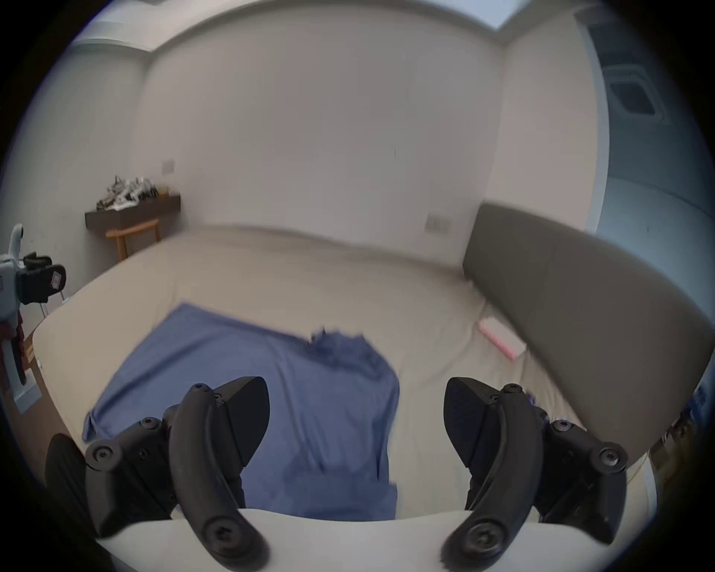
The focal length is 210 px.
- 3D dist the surface at [283, 326] to the surface at [296, 252] (cm): 67.8
- viewer distance to the surface at [227, 185] (cm): 123.5
- the surface at [499, 164] z distance from camera (cm): 104.5
